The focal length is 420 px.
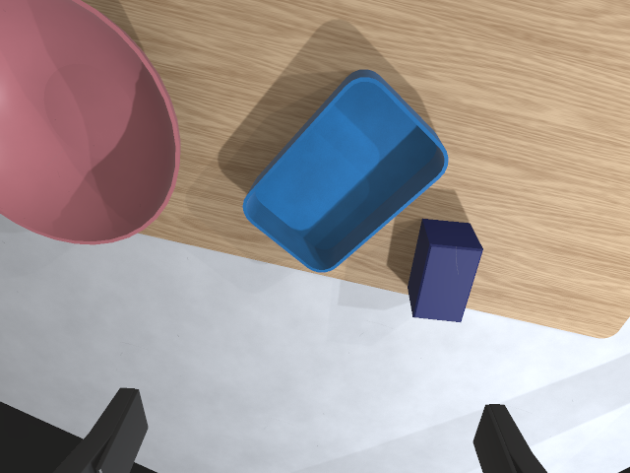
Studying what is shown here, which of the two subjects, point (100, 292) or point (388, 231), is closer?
point (388, 231)

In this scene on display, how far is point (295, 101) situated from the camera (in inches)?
13.04

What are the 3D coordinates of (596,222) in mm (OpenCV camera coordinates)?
(238, -12, 359)

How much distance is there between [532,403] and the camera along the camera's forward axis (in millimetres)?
472

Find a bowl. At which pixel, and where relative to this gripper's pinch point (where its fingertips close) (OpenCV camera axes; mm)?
(81,125), offset (-192, -149, 216)

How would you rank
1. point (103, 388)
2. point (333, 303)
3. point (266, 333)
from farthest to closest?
point (103, 388), point (266, 333), point (333, 303)

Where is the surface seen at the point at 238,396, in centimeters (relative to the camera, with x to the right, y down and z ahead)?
(-9.1, 19.2, 50.8)

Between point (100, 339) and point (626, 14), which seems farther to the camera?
point (100, 339)

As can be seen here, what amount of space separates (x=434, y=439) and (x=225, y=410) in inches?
10.13

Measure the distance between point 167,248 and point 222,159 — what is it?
114 mm

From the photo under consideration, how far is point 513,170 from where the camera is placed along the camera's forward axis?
0.34 metres

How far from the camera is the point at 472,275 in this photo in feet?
1.11

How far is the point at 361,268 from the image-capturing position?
0.40m

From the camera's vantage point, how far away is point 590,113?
12.48 inches

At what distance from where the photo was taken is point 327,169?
353 mm

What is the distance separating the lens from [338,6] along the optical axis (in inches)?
11.68

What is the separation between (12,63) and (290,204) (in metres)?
0.24

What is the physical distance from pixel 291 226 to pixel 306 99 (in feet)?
0.37

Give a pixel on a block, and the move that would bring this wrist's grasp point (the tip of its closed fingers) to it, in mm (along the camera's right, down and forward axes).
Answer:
[443,269], offset (104, -31, 203)

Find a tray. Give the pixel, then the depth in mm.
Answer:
(346, 173), 353 mm
